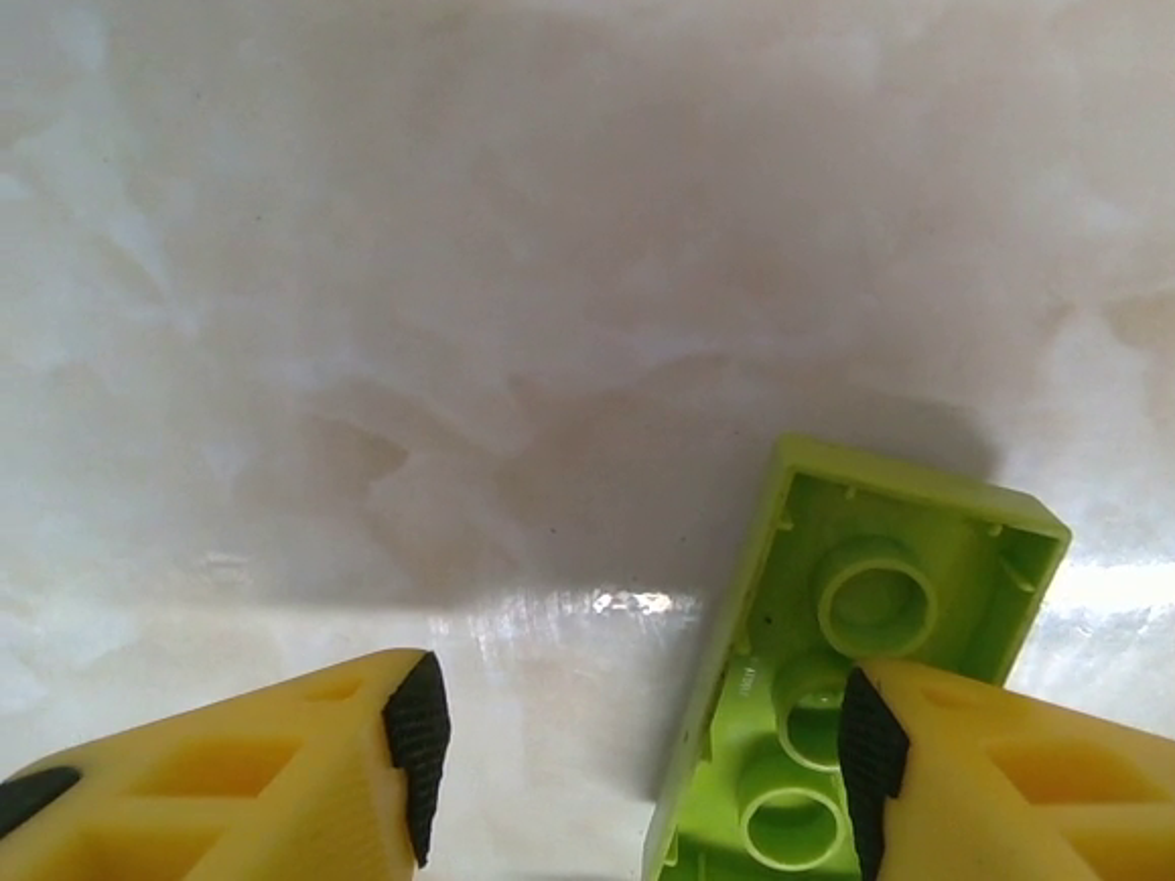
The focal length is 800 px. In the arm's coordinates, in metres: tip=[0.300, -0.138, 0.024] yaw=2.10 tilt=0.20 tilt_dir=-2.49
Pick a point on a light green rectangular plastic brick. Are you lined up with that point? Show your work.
Light green rectangular plastic brick: pixel (782, 603)
Going straight down, the gripper lands at: (645, 633)
Offset right in the picture: about 0.015 m
Offset up in the picture: about 0.011 m
Picture right, in the arm's axes = (cos(yaw), sin(yaw)) = (cos(2.10), sin(2.10)) = (-0.505, 0.863)
Picture up, in the arm's axes = (-sin(yaw), cos(yaw)) = (-0.863, -0.505)
Move = offset right * picture right + offset up * picture up = 0.015 * (-0.505, 0.863) + 0.011 * (-0.863, -0.505) = (-0.017, 0.007) m
Goal = tip + move = (0.300, -0.138) + (-0.017, 0.007) = (0.283, -0.131) m
Length of the move = sqrt((-0.017)^2 + 0.007^2) = 0.018 m
Lined up (within 0.02 m)? 0.018 < 0.02, so yes
